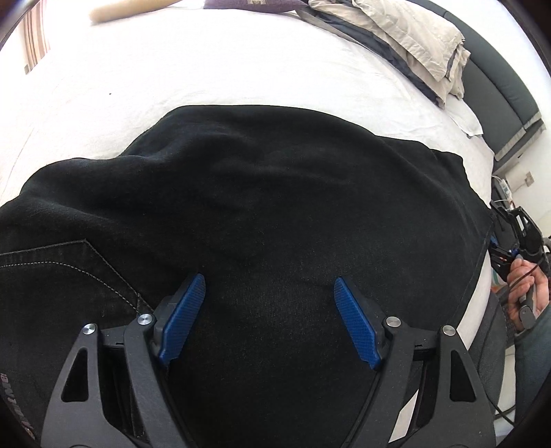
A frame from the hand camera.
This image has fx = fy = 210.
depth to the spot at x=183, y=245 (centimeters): 11.8
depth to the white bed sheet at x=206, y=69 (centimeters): 19.0
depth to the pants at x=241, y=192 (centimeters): 13.8
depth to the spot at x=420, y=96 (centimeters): 44.7
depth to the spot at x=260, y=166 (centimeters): 14.7
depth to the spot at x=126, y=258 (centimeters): 10.1
